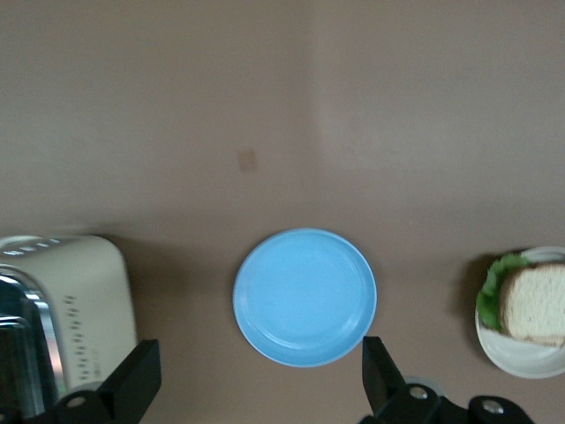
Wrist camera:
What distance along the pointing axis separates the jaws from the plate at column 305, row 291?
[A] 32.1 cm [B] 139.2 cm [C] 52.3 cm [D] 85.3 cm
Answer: A
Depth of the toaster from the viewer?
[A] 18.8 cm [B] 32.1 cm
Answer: B
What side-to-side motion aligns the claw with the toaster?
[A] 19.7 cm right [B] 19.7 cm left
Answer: B
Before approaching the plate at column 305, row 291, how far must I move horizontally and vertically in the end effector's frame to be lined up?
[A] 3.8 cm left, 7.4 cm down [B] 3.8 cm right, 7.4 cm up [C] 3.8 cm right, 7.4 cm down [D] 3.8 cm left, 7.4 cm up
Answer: C
